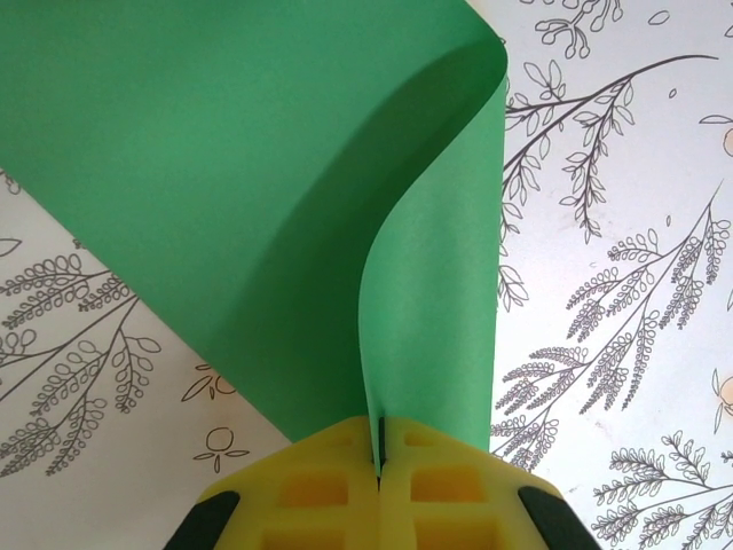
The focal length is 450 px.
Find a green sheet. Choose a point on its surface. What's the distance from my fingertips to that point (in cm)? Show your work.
Where the fingertips would meet: pixel (379, 439), depth ≈ 9.4 cm
Green sheet: pixel (278, 165), depth ≈ 9.5 cm
Forward = object depth − fingertip depth = 9.5 − 9.4 = 0.1 cm
Right of the fingertips ≈ -2.1 cm
Down from the fingertips ≈ -5.8 cm
Straight-line distance = √(forward² + right² + down²) = √(0.1² + (-2.1)² + (-5.8)²) = 6.2 cm
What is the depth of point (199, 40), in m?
0.09
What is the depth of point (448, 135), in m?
0.10
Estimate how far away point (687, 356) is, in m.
0.13
